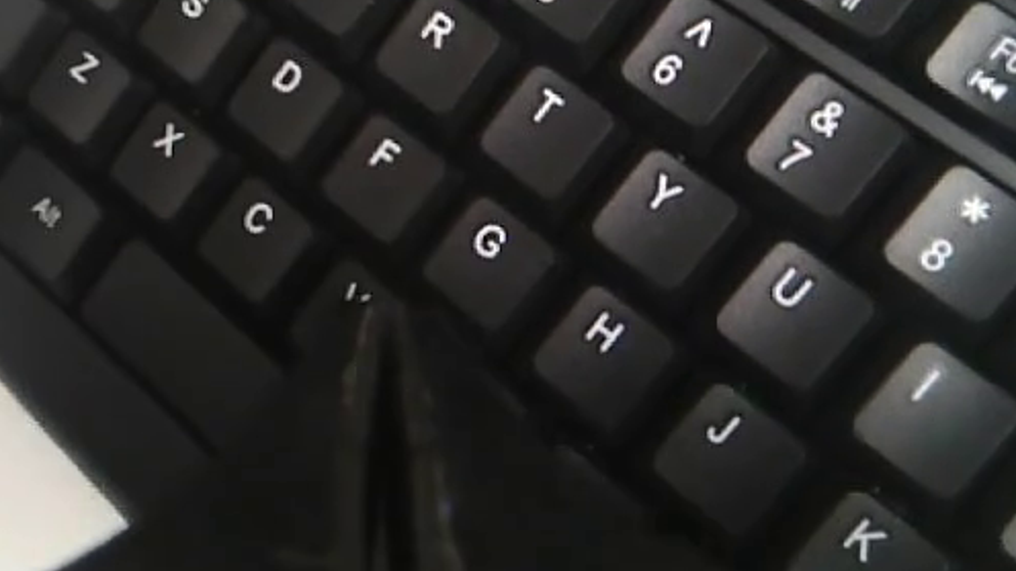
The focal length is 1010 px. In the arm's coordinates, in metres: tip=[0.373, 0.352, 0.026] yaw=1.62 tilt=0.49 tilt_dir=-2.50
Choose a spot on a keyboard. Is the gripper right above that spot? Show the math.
Keyboard: at (246, 17)
Where the gripper would land: (422, 395)
Offset right in the image ≈ -0.027 m
Offset up in the image ≈ 0.053 m
Image right, in the arm's axes = (cos(yaw), sin(yaw)) = (cos(1.62), sin(1.62)) = (-0.049, 0.999)
Image up, in the arm's axes = (-sin(yaw), cos(yaw)) = (-0.999, -0.049)
Move = offset right * image right + offset up * image up = -0.027 * (-0.049, 0.999) + 0.053 * (-0.999, -0.049) = (-0.052, -0.030) m
Goal = tip + move = (0.373, 0.352) + (-0.052, -0.030) = (0.321, 0.322) m
Length of the move = sqrt((-0.052)^2 + (-0.030)^2) = 0.060 m
Lined up (within 0.02 m)? 0.060 >= 0.02, so no
